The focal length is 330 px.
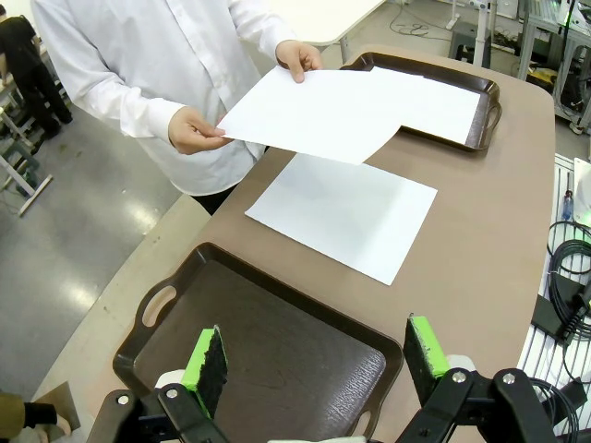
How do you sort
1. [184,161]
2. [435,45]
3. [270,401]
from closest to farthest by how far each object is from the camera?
[270,401] < [184,161] < [435,45]

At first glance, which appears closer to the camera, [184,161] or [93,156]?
[184,161]

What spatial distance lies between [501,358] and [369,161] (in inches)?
17.22

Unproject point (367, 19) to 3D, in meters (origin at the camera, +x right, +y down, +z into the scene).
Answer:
(0.773, -2.191, 3.029)

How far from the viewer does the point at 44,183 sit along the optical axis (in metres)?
2.38

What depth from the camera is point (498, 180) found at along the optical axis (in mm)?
571

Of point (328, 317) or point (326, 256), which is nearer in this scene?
point (328, 317)

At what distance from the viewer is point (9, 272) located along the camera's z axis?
191.5 centimetres

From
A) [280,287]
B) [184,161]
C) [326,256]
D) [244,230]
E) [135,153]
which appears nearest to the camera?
[280,287]

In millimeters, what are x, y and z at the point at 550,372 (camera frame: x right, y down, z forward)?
(498, 286, 467)

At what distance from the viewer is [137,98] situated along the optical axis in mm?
509

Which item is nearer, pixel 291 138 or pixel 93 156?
pixel 291 138

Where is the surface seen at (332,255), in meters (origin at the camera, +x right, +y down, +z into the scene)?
(0.062, 0.049, 0.549)

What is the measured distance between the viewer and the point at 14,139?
2552mm

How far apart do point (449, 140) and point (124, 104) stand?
0.62 metres

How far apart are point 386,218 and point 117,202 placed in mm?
2017

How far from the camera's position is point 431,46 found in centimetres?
253.6

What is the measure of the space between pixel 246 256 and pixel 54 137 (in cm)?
357.6

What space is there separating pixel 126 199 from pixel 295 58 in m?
1.89

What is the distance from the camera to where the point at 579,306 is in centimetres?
50.2

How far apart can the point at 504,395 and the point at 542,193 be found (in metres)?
0.64

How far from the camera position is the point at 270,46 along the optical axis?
0.59 metres

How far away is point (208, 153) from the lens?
74.8 centimetres
